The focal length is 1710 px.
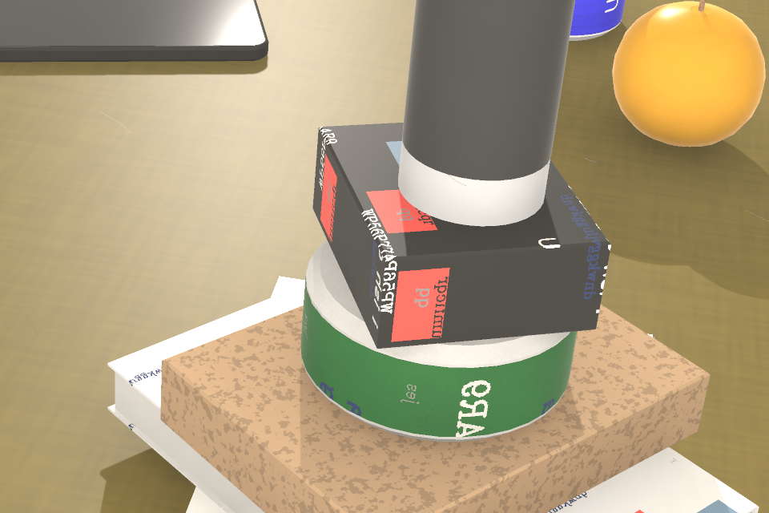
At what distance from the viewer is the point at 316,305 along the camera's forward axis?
0.51 m

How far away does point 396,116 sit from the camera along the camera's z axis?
80.4 centimetres

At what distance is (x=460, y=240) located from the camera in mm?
480

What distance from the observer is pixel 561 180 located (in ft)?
1.69

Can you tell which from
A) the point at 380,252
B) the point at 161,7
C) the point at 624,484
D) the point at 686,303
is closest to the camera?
the point at 380,252

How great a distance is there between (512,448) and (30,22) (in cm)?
42.9

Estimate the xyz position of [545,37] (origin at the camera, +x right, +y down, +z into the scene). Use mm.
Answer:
(43, -59, 461)

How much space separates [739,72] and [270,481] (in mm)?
358

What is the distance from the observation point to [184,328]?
0.64 metres

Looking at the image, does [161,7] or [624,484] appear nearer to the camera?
[624,484]

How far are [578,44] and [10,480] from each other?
17.38 inches

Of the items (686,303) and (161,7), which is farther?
(161,7)

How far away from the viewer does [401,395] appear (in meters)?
0.50

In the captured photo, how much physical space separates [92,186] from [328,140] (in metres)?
0.23

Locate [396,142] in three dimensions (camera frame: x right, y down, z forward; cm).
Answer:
(0.4, -3.5, 52.7)

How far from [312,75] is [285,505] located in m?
0.37

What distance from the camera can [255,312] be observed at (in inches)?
23.73

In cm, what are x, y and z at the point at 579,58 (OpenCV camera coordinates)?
(10.0, -10.2, 87.8)

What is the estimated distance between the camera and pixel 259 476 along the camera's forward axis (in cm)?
50.7

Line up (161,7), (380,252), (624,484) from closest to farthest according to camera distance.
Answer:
(380,252) < (624,484) < (161,7)

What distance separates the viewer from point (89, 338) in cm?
63.1

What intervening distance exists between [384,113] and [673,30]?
14.0cm

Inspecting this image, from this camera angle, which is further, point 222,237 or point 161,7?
point 161,7
